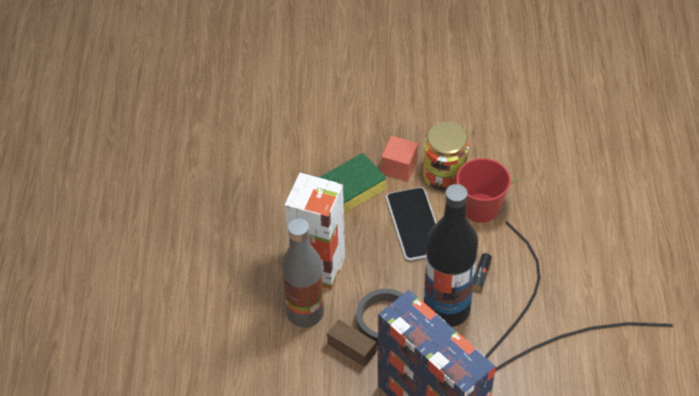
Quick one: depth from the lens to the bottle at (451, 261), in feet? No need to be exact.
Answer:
6
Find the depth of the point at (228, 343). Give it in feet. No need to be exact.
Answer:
7
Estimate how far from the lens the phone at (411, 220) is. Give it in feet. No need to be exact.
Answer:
7
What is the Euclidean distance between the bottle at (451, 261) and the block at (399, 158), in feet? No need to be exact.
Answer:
1
